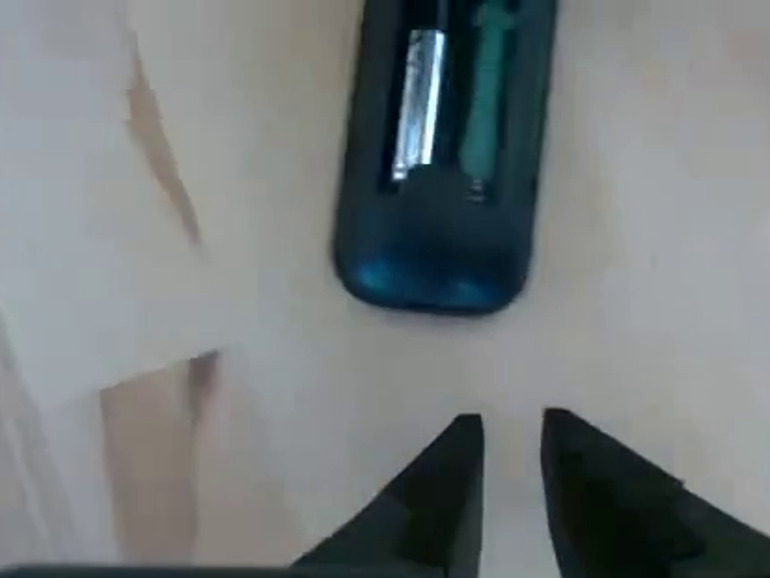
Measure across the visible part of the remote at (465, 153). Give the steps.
Real size ≈ 4.0 cm
Edge pixels: (346, 141), (539, 161)
Size in pixels = √((539 − 346)² + (161 − 141)²) = 194 px
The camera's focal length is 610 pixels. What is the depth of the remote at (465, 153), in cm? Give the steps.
Distance = focal length × real size / size in pixels = 610 × 4.0 / 194 = 12.6 cm
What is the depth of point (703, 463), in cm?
13.6
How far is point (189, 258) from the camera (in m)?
0.127
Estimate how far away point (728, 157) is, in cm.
14.1
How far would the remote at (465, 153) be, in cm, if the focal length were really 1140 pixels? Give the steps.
Distance = focal length × real size / size in pixels = 1140 × 4.0 / 194 = 23.5 cm
